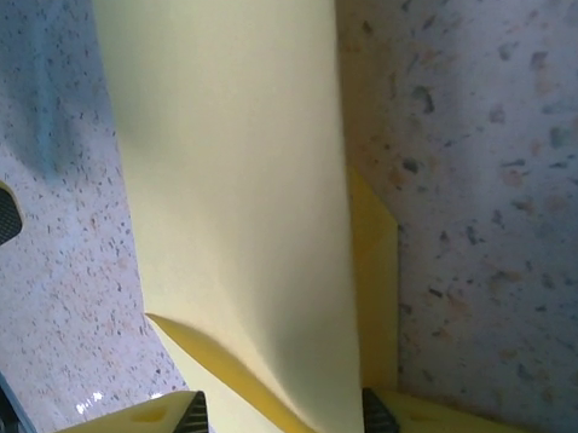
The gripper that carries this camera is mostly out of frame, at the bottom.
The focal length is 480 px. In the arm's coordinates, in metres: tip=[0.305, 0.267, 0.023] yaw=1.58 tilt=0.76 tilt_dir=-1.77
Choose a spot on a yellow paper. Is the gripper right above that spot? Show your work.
Yellow paper: at (218, 33)
Spot straight below the gripper: (313, 393)
Gap right in the image ≈ -0.025 m
Gap up in the image ≈ 0.071 m
Image right, in the arm's axes = (cos(yaw), sin(yaw)) = (cos(1.58), sin(1.58)) = (-0.009, 1.000)
Image up, in the arm's axes = (-sin(yaw), cos(yaw)) = (-1.000, -0.009)
Move = gap right × image right + gap up × image up = -0.025 × (-0.009, 1.000) + 0.071 × (-1.000, -0.009) = (-0.071, -0.026) m
New position = tip + move = (0.305, 0.267) + (-0.071, -0.026) = (0.234, 0.241) m
Distance to move = √((-0.071)² + (-0.026)²) = 0.076 m
Lined up (within 0.02 m)? 0.076 ≥ 0.02, so no
